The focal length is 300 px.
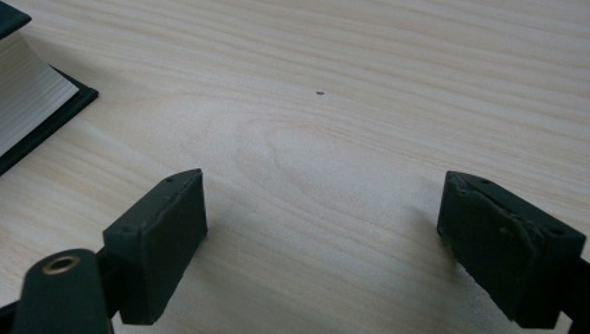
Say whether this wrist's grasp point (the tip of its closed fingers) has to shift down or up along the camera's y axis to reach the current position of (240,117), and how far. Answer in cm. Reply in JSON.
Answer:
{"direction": "up", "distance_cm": 2.7}

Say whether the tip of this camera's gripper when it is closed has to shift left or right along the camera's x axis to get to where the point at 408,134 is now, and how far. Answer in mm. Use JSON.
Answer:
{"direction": "right", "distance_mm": 37}

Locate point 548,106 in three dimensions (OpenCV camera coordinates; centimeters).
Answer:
(10.8, -2.6, 12.7)

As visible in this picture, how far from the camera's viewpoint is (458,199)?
0.08 metres

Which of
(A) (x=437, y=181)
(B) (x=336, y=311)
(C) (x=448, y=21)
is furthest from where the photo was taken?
(C) (x=448, y=21)

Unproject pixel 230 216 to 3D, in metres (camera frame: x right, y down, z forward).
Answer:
(-0.022, 0.017, 0.105)

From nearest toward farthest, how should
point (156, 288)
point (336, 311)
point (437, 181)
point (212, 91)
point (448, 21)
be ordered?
1. point (156, 288)
2. point (336, 311)
3. point (437, 181)
4. point (212, 91)
5. point (448, 21)

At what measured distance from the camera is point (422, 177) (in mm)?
112

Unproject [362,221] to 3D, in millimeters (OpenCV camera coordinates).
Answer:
(23, 19, 103)

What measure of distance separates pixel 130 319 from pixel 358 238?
0.07m

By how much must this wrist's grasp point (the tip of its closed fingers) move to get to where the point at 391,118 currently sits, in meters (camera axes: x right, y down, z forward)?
(0.031, -0.026, 0.012)

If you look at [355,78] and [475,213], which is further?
[355,78]

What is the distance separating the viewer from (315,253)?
9.8cm

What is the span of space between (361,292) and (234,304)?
0.127ft

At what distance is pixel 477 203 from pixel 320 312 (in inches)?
2.09

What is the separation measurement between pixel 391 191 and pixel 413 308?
1.51 inches

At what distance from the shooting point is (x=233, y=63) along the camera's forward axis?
14.1 cm

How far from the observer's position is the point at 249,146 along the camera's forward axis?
119 mm

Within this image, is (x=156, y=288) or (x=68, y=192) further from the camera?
(x=68, y=192)

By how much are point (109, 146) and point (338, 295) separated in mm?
102

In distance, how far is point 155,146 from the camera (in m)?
0.12

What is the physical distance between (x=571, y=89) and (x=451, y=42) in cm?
5.4

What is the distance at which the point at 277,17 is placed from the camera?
158 mm

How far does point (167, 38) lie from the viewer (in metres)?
0.15

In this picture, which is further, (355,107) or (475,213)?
(355,107)

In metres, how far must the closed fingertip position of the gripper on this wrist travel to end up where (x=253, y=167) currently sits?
0.03

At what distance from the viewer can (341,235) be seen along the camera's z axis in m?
0.10
